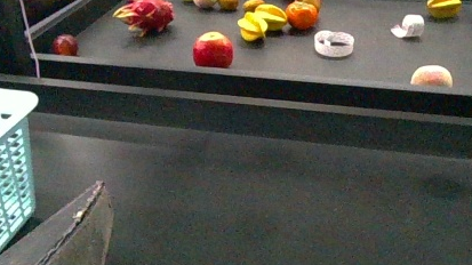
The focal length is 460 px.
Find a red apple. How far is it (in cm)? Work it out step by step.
Position in the image: (213, 46)
Edge pixels: (193, 50), (232, 50)
Span in the image = 232 − 193 = 39 px
Physical span ≈ 9.1 cm
Distance = focal length × physical span / span in the image = 460 × 9.1 / 39 = 107.3 cm
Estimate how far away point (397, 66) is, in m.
1.094
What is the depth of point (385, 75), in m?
1.057
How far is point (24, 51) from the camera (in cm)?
98.6
